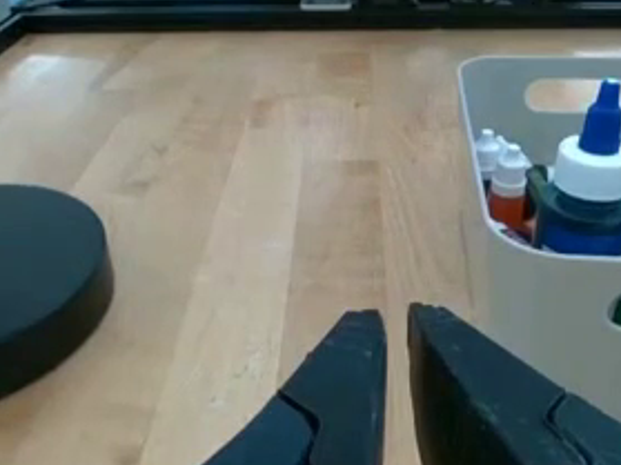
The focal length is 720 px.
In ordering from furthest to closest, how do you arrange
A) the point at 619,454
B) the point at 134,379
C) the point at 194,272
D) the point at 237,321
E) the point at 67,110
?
the point at 67,110
the point at 194,272
the point at 237,321
the point at 134,379
the point at 619,454

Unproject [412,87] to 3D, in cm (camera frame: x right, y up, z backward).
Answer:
(8.3, 11.8, -58.1)

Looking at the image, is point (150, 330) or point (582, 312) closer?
point (582, 312)

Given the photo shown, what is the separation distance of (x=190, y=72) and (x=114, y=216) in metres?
0.242

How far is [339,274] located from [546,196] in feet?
0.441

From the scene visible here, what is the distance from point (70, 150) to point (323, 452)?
477 mm

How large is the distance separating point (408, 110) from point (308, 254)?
20.5 centimetres

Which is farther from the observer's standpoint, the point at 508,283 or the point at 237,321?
the point at 237,321

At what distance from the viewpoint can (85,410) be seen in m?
0.298

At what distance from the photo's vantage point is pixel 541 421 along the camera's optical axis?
69 millimetres

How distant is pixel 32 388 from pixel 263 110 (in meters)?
0.304

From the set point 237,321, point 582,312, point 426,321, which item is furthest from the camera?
point 237,321

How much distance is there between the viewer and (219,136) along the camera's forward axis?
0.513 m

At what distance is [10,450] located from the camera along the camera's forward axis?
0.926 feet

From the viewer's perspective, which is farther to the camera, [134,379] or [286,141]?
[286,141]

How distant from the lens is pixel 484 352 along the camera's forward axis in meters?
0.087

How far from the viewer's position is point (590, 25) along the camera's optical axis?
2.330ft

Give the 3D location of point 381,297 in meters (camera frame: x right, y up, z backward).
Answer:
(0.035, -0.031, -0.354)

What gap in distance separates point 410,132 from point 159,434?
0.300m

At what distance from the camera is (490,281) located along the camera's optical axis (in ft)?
0.850

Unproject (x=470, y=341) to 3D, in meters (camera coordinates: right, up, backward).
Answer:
(0.020, -0.014, -0.091)

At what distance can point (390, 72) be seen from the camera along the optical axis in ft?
2.010

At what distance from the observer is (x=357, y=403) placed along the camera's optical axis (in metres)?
0.074
